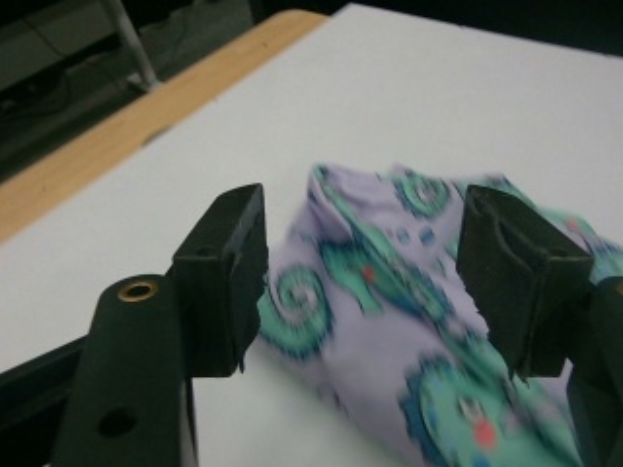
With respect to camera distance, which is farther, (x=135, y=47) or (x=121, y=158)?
(x=135, y=47)

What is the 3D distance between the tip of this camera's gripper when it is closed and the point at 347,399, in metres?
0.09

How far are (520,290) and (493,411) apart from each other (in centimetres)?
9.4

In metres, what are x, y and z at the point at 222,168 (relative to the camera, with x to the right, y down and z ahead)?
(-0.062, -0.046, 0.303)

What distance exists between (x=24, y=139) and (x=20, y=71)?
0.29 m

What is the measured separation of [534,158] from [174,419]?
0.902 ft

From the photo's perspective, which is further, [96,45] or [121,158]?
[96,45]

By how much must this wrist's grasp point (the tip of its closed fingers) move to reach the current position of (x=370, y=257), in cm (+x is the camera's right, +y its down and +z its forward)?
(1.3, 1.0, 9.0)

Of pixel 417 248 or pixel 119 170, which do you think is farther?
pixel 119 170

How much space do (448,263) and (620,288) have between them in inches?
5.43

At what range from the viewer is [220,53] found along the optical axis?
1.505 ft

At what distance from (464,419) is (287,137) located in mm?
229

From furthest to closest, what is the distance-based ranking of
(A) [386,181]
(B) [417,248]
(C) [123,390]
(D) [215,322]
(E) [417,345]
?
1. (A) [386,181]
2. (B) [417,248]
3. (E) [417,345]
4. (D) [215,322]
5. (C) [123,390]

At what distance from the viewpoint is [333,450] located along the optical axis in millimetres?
175

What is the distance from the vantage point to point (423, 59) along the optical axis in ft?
1.18

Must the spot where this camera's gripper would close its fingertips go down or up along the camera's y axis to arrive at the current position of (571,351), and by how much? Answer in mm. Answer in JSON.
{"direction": "down", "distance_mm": 20}

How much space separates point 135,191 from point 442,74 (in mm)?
253

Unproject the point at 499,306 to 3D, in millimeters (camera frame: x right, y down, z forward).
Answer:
(39, 15, 85)

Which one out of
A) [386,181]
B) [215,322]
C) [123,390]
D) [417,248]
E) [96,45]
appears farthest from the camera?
[96,45]

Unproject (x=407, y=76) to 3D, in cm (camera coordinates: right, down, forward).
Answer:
(8.0, -12.9, 34.4)

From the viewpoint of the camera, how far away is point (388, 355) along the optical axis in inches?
6.72

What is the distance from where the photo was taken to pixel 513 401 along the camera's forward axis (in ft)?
0.50

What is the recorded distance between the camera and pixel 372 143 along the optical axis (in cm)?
29.7

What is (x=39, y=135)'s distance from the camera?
1590 millimetres

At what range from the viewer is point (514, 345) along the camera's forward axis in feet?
0.26

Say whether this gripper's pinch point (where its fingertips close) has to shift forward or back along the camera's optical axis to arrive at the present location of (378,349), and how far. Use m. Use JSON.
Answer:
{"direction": "forward", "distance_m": 0.062}

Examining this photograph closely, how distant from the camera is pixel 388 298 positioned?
0.19m
